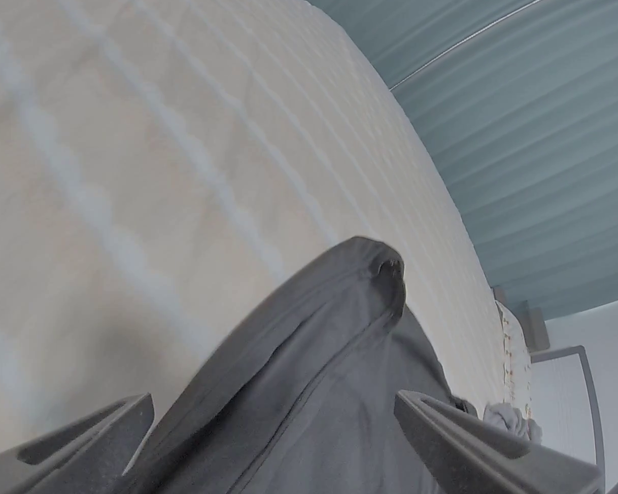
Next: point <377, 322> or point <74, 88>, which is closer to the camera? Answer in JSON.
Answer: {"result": "point <74, 88>"}
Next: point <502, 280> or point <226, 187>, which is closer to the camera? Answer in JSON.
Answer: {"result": "point <226, 187>"}
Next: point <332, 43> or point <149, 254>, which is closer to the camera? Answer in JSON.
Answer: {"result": "point <149, 254>"}
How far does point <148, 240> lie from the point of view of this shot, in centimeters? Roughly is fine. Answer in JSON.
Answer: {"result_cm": 12}
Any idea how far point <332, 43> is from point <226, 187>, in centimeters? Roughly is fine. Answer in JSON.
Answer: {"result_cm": 71}
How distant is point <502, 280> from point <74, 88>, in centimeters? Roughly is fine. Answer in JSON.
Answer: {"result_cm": 194}
